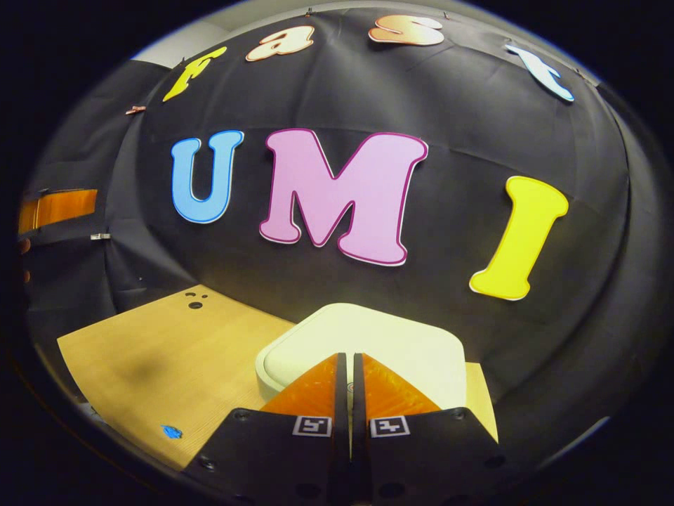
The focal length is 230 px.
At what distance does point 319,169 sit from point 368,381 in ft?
1.377

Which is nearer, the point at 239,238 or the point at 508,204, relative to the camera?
the point at 508,204

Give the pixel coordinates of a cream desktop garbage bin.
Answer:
(384,337)

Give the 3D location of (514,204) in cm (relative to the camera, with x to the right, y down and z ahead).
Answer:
(32.7, -10.8, 31.1)

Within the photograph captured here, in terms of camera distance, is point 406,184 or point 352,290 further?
point 352,290

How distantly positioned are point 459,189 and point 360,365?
1.220ft

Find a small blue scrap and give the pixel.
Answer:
[171,431]

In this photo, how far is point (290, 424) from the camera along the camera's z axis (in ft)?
0.190

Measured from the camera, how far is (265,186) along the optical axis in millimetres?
476

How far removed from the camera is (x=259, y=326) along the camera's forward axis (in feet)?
2.061

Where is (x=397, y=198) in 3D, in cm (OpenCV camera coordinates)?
(11.1, -11.5, 39.4)

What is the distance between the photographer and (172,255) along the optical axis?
725 millimetres

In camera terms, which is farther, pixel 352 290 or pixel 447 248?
pixel 352 290

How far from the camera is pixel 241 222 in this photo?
534 mm

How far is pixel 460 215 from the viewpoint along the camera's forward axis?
365 mm

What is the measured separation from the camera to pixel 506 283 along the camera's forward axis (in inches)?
14.44

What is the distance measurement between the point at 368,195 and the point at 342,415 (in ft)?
1.307

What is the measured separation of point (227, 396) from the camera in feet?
1.111

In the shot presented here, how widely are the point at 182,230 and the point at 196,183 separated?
0.206m

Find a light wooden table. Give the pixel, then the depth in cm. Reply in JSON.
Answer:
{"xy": [180, 365], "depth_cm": 38.1}
